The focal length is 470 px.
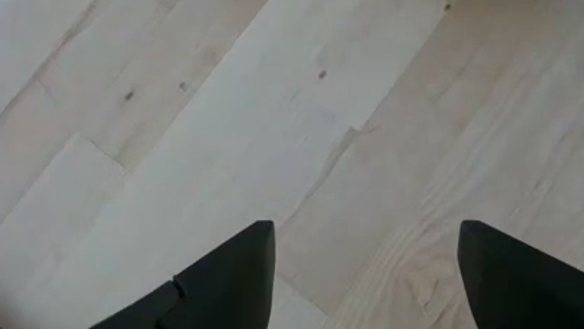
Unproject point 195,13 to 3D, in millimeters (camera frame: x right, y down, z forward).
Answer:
(-59, -93, 291)

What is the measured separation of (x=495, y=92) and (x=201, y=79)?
172 millimetres

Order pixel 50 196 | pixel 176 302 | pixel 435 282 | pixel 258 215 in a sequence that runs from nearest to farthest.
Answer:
pixel 176 302
pixel 435 282
pixel 258 215
pixel 50 196

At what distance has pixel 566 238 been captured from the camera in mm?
235

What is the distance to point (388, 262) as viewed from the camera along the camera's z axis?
0.812 ft

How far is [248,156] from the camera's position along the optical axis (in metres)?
0.27

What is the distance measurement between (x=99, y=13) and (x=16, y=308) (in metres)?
0.18

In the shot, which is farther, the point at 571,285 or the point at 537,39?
the point at 537,39

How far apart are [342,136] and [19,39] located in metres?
0.22

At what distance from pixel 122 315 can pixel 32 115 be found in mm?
272

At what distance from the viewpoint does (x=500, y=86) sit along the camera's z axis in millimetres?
254

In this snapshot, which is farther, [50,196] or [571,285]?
[50,196]

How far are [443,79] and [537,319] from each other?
0.21 meters

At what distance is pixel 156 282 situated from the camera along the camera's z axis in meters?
0.27

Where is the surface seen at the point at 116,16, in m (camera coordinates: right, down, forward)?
(-0.109, -0.093, 0.299)

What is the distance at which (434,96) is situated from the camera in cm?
25.9

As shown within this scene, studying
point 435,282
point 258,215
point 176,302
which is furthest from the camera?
point 258,215

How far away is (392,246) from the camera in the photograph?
0.25 meters

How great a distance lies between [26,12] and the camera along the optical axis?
30.9cm

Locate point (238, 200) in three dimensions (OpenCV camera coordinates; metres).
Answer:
(-0.030, 0.021, 0.266)

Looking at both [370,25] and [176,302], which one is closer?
[176,302]

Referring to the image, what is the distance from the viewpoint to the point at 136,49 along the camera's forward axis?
0.29 meters

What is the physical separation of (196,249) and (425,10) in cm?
19.2
